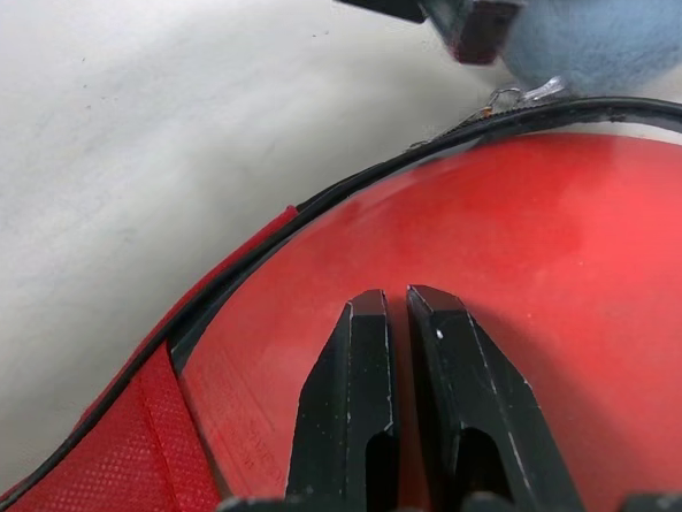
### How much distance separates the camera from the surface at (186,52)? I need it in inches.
Depth: 9.0 inches.

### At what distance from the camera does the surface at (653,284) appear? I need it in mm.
About 94 millimeters.

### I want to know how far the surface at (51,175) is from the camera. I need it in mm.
Depth: 194 millimeters.

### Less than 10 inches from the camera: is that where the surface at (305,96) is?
Yes.

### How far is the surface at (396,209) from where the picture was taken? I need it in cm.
Its depth is about 12.3 centimeters.

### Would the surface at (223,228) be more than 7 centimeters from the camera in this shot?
Yes.

